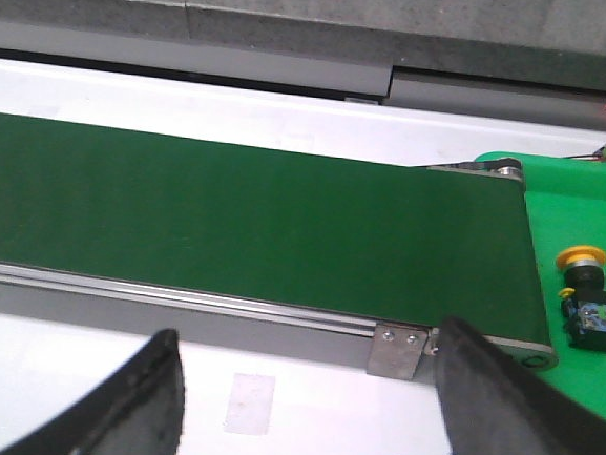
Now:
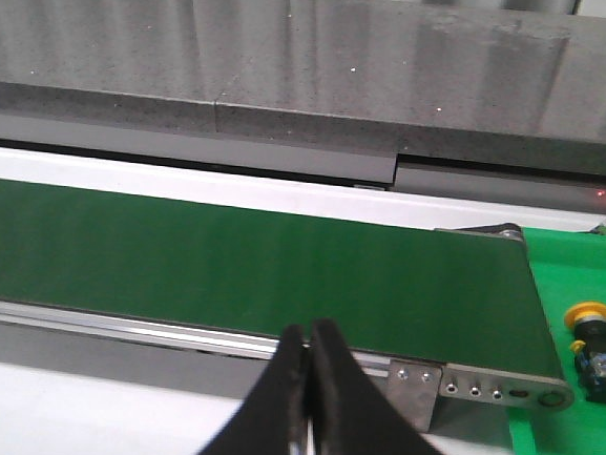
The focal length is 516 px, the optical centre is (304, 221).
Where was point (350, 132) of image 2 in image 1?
[340, 41]
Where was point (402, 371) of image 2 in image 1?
[388, 333]
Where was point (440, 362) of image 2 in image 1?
[426, 325]
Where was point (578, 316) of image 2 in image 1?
[570, 259]
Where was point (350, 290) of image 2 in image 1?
[336, 244]
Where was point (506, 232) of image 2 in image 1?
[505, 170]
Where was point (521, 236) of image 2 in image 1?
[520, 175]
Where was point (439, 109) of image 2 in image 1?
[441, 11]
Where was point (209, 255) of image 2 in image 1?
[185, 203]
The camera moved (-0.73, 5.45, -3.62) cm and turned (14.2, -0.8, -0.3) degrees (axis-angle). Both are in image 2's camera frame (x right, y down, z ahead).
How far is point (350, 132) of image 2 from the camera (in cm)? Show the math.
Match in image 1: (340, 41)
Lens distortion: small
Without the rotation = (340, 41) rotated by (-14.2, 0.8, 0.3) degrees = (346, 176)
Parallax in y = 176 - 132 = 44 px
Pixels from centre = 176 - 221 = -45 px
Depth = (focal length * move down - pixels from centre * move ahead) / parallax = (516 * 5.45 - (-45) * (-3.62)) / 44 = (2812.2 - 162.9) / 44 = 2649.3 / 44 = 60.2 cm
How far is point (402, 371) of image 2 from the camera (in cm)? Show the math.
Match in image 1: (388, 333)
Lens distortion: small
Without the rotation = (388, 333) rotated by (-14.2, 0.8, 0.3) degrees = (403, 479)
Parallax in y = 479 - 371 = 108 px
Pixels from centre = 479 - 221 = 258 px
Depth = (focal length * move down - pixels from centre * move ahead) / parallax = (516 * 5.45 - 258 * (-3.62)) / 108 = (2812.2 - (-933.96)) / 108 = 3746.16 / 108 = 34.7 cm
